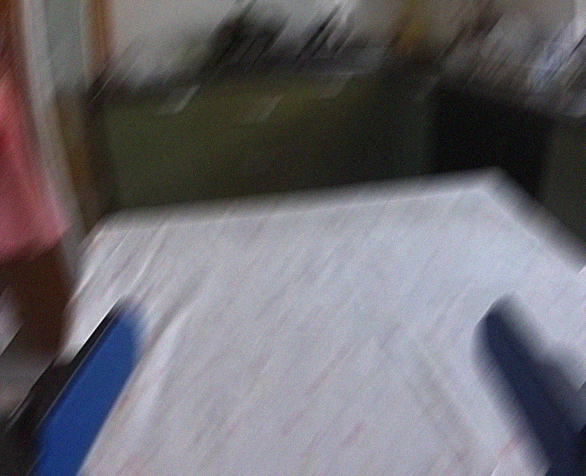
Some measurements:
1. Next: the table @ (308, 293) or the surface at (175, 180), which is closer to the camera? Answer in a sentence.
The nearer one is the table @ (308, 293).
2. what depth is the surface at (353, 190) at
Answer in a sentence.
That's 1.88 meters.
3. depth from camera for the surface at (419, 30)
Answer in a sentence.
It's 2.06 meters away.
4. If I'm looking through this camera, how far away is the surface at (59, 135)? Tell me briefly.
Approximately 1.03 meters.
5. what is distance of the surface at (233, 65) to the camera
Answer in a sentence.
The camera is 1.68 meters from the surface at (233, 65).
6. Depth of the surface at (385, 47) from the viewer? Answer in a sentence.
It's roughly 1.89 meters from the lens.
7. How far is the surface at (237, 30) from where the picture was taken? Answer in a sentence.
It's about 1.59 meters away.
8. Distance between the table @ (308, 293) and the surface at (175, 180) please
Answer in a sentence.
That's roughly 1.33 meters.
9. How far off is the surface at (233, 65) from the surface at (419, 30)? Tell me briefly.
Around 1.12 meters, point to point.
